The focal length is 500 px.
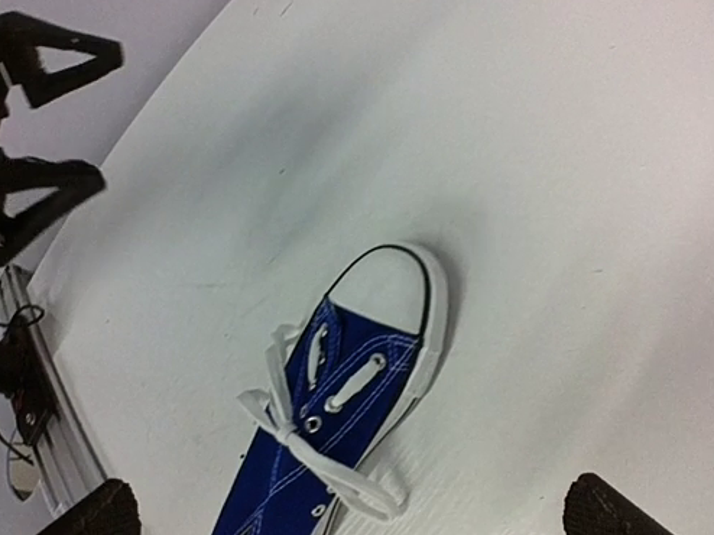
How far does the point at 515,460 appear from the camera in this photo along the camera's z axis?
0.848ft

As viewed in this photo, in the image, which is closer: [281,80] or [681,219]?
[681,219]

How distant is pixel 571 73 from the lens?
333 millimetres

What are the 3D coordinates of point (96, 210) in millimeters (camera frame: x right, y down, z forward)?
(-342, -74, 590)

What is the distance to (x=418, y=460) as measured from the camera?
285mm

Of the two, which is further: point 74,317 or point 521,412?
point 74,317

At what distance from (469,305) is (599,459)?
12.4 centimetres

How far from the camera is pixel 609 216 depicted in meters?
0.283

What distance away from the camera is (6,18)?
0.707 ft

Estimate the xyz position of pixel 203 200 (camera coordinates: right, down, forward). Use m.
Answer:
(-0.154, -0.067, 0.480)

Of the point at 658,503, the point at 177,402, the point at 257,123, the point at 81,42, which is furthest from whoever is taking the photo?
the point at 257,123

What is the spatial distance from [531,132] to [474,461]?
0.225 meters

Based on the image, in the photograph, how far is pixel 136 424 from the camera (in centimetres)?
41.0

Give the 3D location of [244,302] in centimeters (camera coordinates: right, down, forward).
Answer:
(-9.1, 2.9, 39.8)

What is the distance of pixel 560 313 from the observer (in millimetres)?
278

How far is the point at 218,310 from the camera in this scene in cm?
40.9

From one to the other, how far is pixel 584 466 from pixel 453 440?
0.079 meters

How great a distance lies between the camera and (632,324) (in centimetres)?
25.4

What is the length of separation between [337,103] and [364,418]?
289 mm

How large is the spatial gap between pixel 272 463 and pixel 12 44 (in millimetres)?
294

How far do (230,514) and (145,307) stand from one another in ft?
0.836

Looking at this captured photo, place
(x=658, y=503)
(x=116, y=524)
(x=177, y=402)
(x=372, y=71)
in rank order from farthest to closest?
1. (x=372, y=71)
2. (x=177, y=402)
3. (x=658, y=503)
4. (x=116, y=524)

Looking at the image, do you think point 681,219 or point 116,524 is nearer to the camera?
point 116,524
